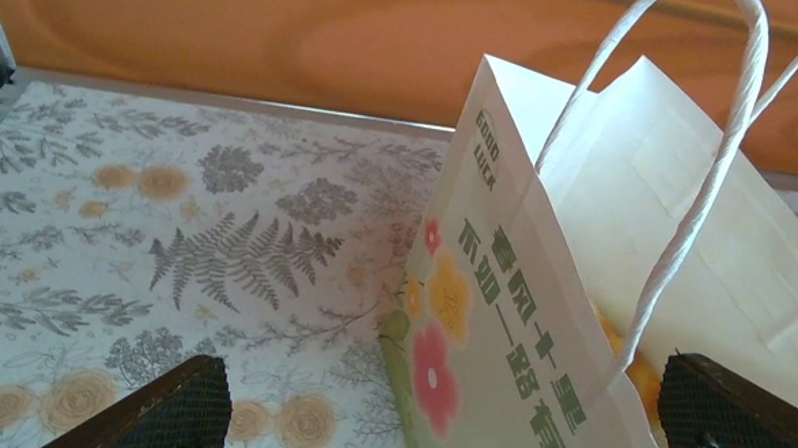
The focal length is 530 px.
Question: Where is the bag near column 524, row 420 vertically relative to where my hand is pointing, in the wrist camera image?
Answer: down 10.9 cm

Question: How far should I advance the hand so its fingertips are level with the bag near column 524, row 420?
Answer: 8.6 cm

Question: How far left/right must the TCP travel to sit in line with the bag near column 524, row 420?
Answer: right 3.4 cm

